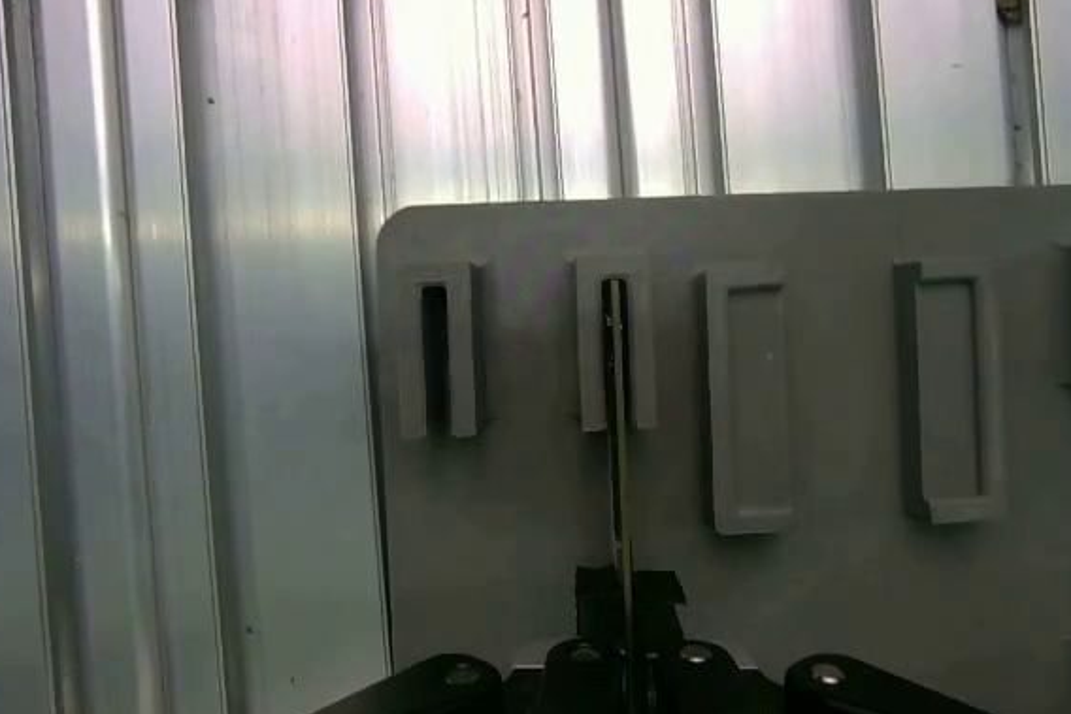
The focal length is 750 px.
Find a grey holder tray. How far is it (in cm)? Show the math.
Pixel: (875, 477)
Edge pixels: (778, 196), (784, 665)
Apparent size = sqrt((784 - 778)**2 + (665 - 196)**2) = 469 px
Actual size ~ 10.9 cm
Distance = focal length * actual size / apparent size = 750 * 10.9 / 469 = 17.4 cm
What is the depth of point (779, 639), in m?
0.17
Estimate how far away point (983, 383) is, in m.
0.17
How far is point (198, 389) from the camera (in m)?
0.18
